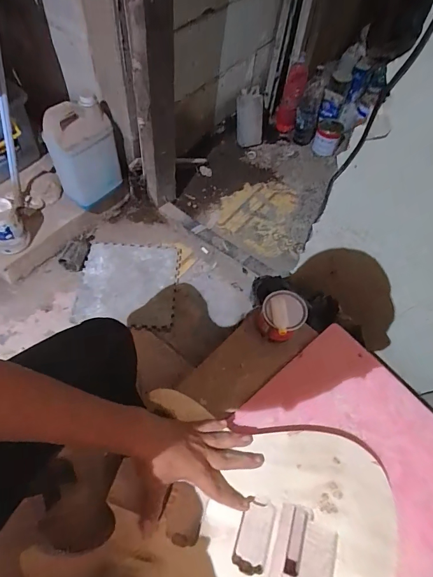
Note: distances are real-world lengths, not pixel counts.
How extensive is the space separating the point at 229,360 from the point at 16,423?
1.144ft

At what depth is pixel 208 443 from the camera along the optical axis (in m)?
0.482

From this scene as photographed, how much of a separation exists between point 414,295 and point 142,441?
2.265 ft

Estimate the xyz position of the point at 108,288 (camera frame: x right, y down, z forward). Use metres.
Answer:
(-0.339, 0.001, 1.118)

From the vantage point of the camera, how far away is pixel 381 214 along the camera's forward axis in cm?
73.8

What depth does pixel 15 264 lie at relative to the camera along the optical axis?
3.500 ft

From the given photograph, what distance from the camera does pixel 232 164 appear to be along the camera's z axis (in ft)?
4.656

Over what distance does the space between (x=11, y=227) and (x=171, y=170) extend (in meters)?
0.502

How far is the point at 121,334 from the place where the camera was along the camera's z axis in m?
0.572

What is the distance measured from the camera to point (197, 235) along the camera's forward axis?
1237 millimetres

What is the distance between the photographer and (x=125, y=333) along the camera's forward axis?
1.881 ft

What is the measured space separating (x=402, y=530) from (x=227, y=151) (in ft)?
4.281

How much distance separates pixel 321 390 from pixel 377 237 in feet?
1.237

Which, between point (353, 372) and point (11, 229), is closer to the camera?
point (353, 372)

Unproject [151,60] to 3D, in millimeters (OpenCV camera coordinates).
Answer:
(-156, -551, 860)

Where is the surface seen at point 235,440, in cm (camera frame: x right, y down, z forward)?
(2.7, 21.4, 50.1)

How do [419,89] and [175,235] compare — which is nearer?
[419,89]

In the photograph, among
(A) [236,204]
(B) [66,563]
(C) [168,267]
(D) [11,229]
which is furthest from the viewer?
(A) [236,204]

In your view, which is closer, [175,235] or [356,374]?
[356,374]

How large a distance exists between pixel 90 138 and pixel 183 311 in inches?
21.84

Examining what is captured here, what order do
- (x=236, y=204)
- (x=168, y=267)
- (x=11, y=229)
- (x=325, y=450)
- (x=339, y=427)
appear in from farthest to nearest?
(x=236, y=204) → (x=168, y=267) → (x=11, y=229) → (x=339, y=427) → (x=325, y=450)

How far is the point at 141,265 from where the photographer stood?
1.173 m

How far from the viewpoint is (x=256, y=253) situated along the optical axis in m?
1.240
